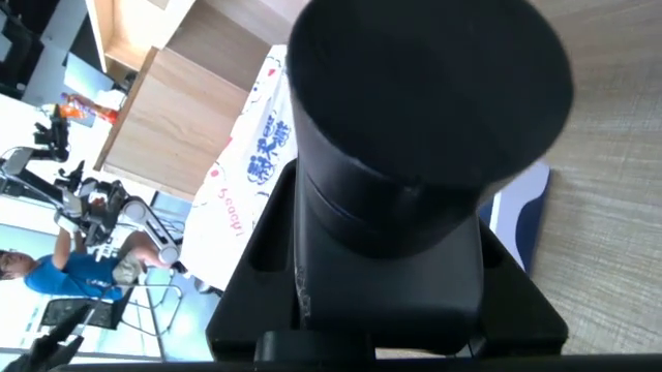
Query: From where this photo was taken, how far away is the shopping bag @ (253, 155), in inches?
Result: around 19.6 in
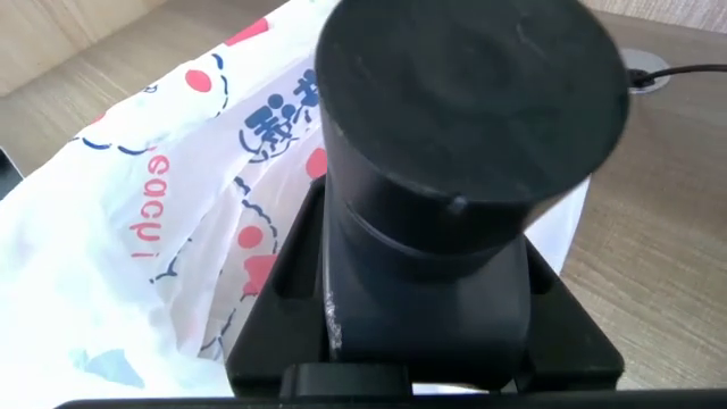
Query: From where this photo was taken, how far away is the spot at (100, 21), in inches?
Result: around 19.8 in
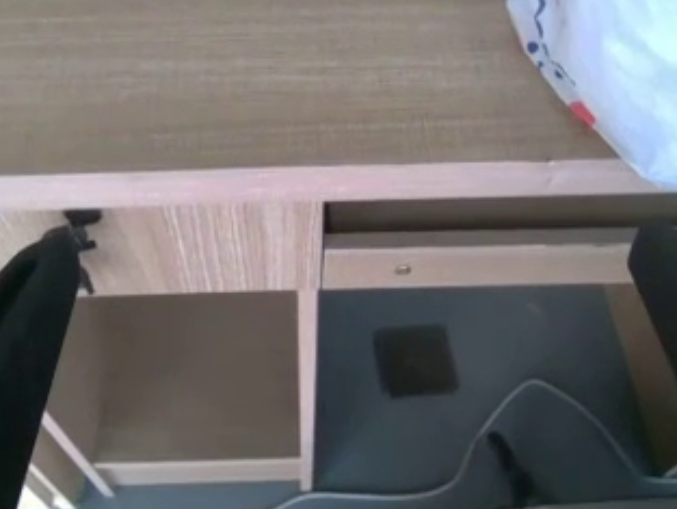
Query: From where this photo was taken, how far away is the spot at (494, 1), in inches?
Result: around 18.6 in
